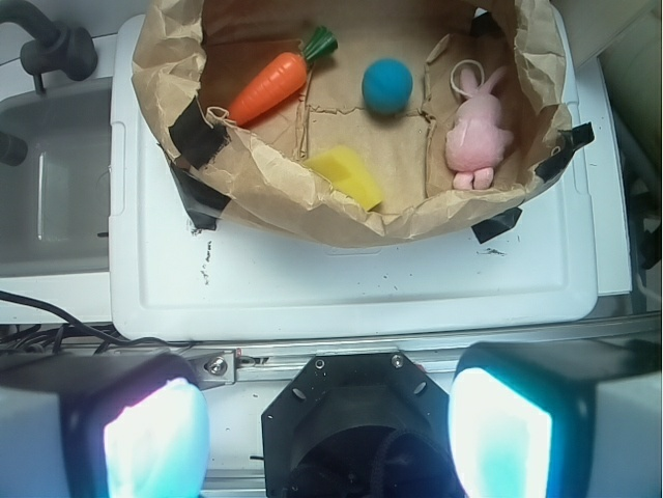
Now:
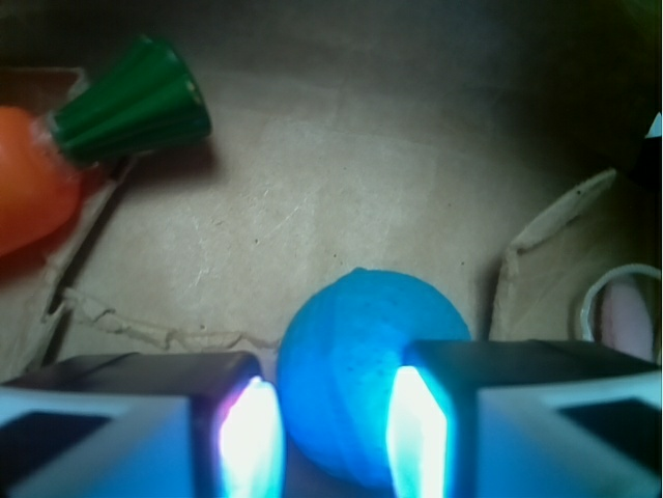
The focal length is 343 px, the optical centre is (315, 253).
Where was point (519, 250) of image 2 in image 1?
[428, 63]
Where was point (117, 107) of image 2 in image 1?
[319, 47]
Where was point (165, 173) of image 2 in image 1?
[322, 66]
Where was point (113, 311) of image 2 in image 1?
[319, 106]
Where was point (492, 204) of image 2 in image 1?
[423, 54]
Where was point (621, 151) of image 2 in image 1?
[465, 26]
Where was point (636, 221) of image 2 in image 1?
[472, 48]
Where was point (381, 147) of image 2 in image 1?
[385, 44]
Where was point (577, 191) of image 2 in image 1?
[440, 42]
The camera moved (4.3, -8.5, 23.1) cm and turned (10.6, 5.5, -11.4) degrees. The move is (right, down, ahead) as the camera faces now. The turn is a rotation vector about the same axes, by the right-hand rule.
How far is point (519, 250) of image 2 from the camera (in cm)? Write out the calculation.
Same point in image 1: (428, 63)
Lens distortion: too large to triangulate
Depth ≈ 7.8 cm
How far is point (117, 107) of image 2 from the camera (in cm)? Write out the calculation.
Same point in image 1: (319, 47)
Lens distortion: too large to triangulate
Depth ≈ 6.5 cm
